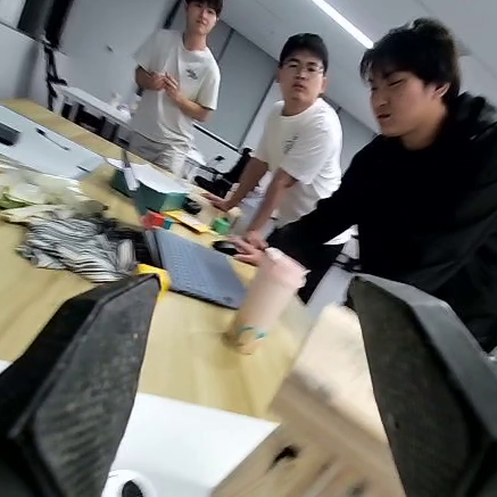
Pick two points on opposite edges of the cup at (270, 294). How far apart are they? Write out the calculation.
Physical size ≈ 19.6 cm
Edges: (242, 352), (289, 257)
Size in the image = sqrt((289 - 242)^2 + (352 - 257)^2) = 106 px
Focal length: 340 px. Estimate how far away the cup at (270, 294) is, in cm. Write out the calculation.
Distance = focal length * physical size / size in the image = 340 * 19.6 / 106 = 62.9 cm
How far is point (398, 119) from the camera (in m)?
0.84
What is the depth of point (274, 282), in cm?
57.8
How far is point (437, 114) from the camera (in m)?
0.84
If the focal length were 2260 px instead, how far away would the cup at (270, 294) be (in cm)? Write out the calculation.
Distance = focal length * physical size / size in the image = 2260 * 19.6 / 106 = 417.9 cm
